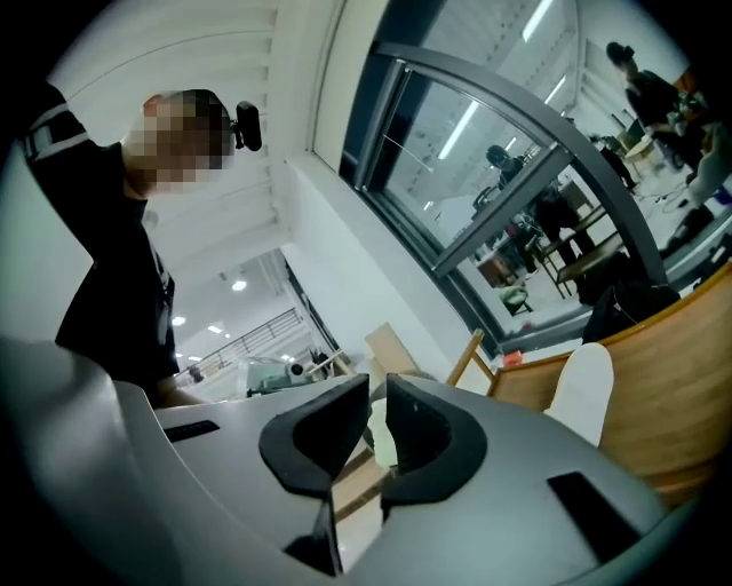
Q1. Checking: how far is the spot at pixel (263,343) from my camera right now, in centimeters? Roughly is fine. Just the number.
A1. 536

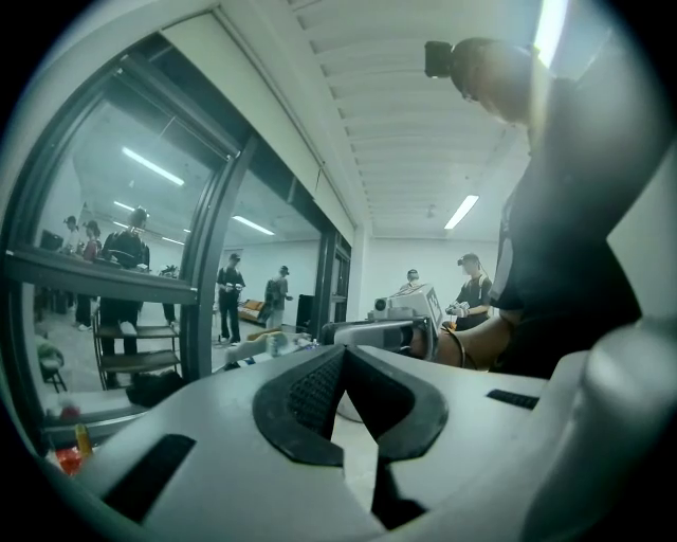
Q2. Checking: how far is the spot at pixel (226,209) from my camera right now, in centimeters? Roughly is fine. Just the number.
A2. 70

